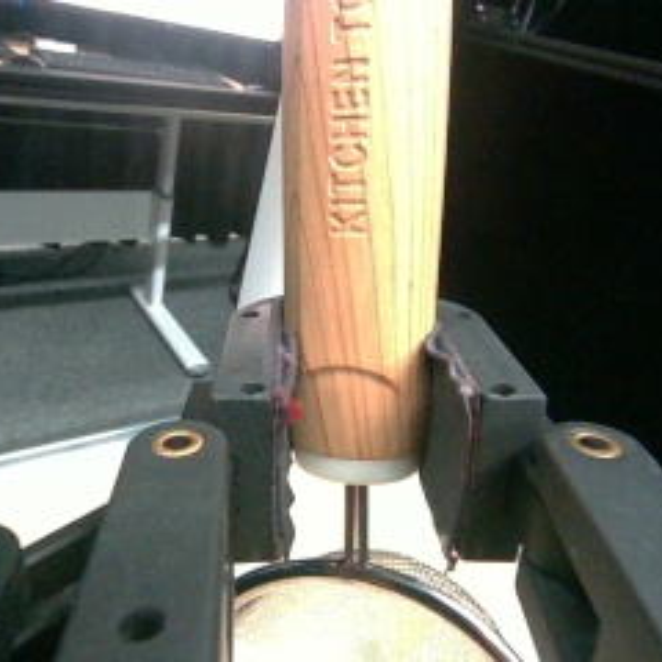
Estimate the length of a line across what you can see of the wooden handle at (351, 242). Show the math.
Physical span ≈ 2.4 cm
Endpoints: (285, 242), (437, 242)
Apparent span = 437 - 285 = 152 px
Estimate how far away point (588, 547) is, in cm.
6.0
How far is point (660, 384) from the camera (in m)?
0.937
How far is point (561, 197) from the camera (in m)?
1.008
